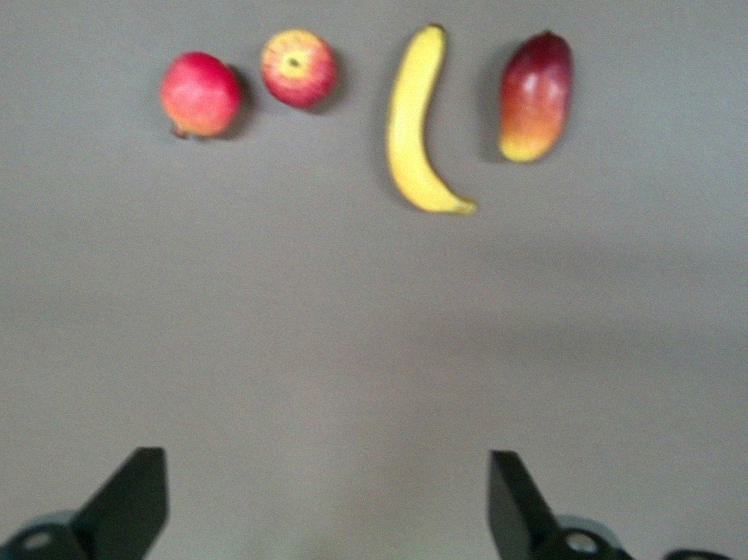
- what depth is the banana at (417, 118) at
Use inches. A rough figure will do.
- 21in
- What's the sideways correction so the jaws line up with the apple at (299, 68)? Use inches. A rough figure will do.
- Left: 2in
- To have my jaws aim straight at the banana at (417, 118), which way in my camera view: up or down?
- Up
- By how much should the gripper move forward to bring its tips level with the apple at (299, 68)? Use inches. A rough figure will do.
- 15in
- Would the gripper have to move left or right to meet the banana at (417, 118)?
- Right
